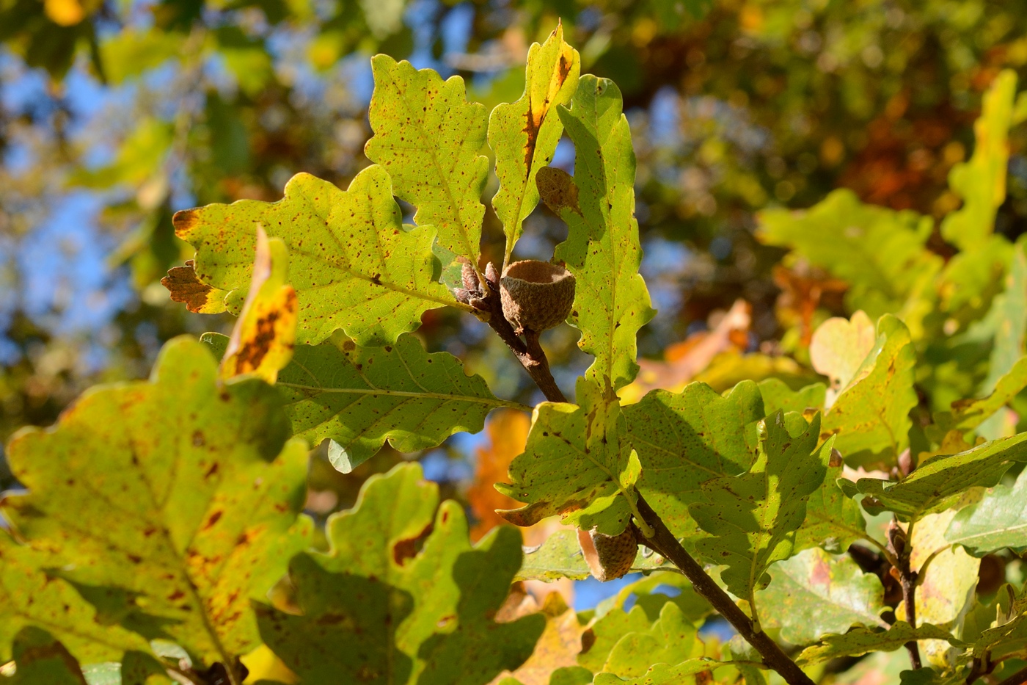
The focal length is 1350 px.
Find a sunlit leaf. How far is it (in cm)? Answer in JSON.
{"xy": [601, 230], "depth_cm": 29.0}
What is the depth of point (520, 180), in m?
0.29
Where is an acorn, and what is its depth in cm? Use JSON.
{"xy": [536, 294], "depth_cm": 28.5}
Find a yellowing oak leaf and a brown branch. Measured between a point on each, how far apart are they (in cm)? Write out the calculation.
Yellowing oak leaf: at (326, 256), depth ≈ 29.0 cm
Brown branch: at (907, 585), depth ≈ 33.6 cm
Difference across the image ≈ 15.9 cm
Depth difference = 33.6 - 29.0 = 4.6 cm
Straight-line distance = sqrt(difference across the image^2 + depth difference^2) = sqrt(15.9^2 + 4.6^2) = 16.6 cm
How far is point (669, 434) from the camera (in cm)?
29.4
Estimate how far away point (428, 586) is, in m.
0.25
